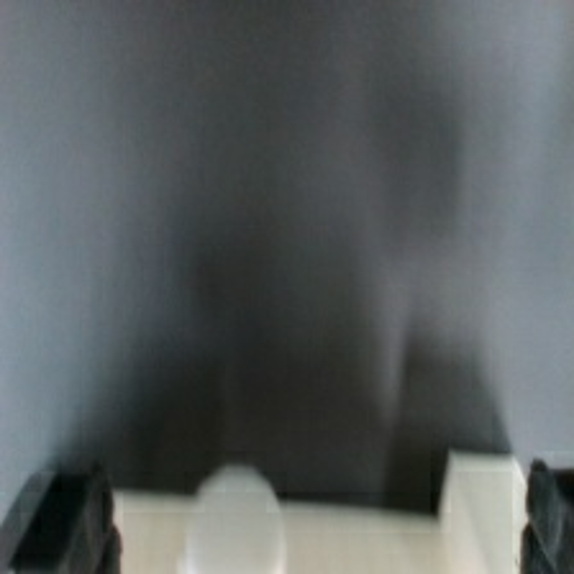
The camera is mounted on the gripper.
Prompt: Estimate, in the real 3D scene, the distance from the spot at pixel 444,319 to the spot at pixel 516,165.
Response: approx. 2.7 centimeters

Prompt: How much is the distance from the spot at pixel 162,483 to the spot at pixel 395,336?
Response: approx. 7.1 centimeters

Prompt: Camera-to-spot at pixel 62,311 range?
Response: approx. 10.2 centimeters

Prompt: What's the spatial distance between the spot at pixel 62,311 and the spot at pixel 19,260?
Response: approx. 1.2 centimeters

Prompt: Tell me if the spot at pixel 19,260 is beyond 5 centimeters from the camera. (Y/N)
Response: Y

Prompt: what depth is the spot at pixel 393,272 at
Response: approx. 10.3 centimeters

